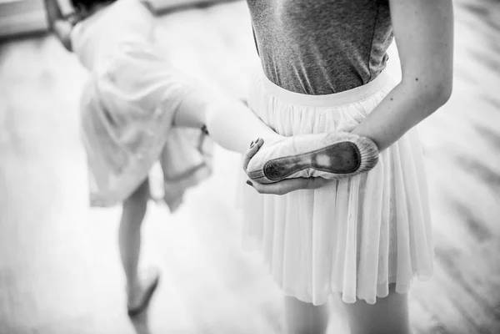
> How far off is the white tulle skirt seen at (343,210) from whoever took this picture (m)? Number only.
1.47
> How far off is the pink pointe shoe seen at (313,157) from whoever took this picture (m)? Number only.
1.36
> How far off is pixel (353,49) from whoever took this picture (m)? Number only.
1.35
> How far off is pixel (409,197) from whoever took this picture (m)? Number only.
1.51
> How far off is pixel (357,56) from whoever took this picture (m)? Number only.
1.37
